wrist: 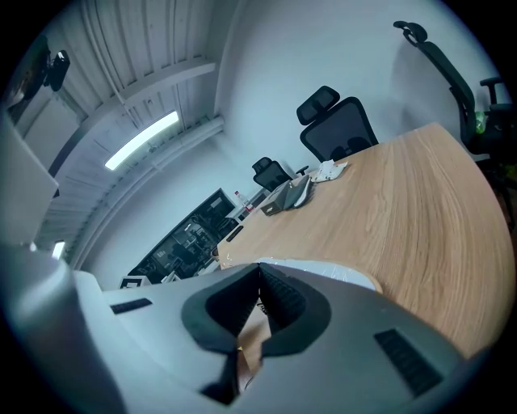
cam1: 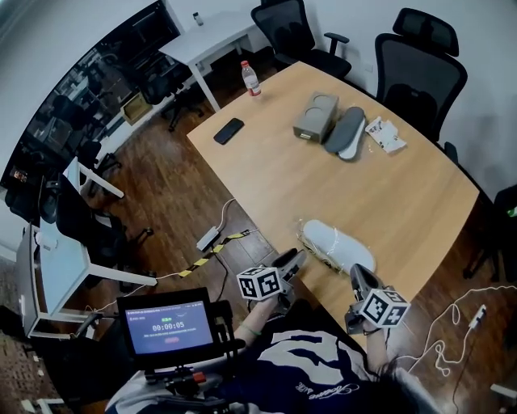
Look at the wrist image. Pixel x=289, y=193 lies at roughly 60 cm from the camera.
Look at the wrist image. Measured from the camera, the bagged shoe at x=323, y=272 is 18 cm away.
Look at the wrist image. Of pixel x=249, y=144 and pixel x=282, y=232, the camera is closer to pixel x=282, y=232.
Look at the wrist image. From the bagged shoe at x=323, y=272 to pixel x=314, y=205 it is 29 cm.
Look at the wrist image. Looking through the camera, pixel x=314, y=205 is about 42 cm away.
